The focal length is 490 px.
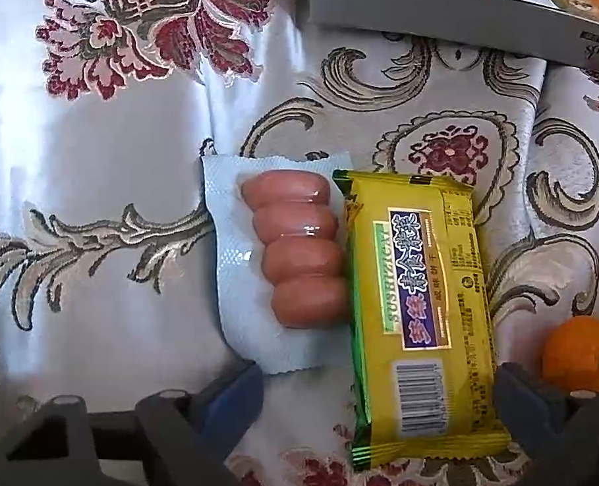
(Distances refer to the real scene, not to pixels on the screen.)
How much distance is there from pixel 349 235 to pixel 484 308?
0.056 metres

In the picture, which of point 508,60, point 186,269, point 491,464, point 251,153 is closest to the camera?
point 491,464

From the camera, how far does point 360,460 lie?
143 millimetres

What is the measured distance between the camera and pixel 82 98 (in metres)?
0.196

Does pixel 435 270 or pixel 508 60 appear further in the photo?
pixel 508 60

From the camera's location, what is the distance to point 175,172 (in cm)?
19.3

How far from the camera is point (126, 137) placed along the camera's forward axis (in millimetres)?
195

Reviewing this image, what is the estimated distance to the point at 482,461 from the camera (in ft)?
0.488

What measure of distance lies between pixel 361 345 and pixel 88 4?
0.683 ft

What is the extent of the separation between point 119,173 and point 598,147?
22.4 centimetres

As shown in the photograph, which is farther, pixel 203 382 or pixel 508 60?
pixel 508 60

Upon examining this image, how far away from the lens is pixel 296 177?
0.630ft

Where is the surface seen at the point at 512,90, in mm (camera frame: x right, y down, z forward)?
(110, -82, 231)

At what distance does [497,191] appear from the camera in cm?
19.2

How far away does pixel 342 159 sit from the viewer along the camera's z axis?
213 millimetres

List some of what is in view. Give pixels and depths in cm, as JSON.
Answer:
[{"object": "grey tray", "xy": [540, 26], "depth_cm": 23.2}, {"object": "orange", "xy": [585, 355], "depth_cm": 15.1}, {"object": "sausage pack", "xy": [289, 249], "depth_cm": 17.7}, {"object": "yellow snack bar", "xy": [417, 315], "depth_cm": 16.3}]

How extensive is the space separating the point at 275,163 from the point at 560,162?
13.3 centimetres

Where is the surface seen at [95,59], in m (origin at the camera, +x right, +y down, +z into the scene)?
(-0.099, -0.085, 0.206)
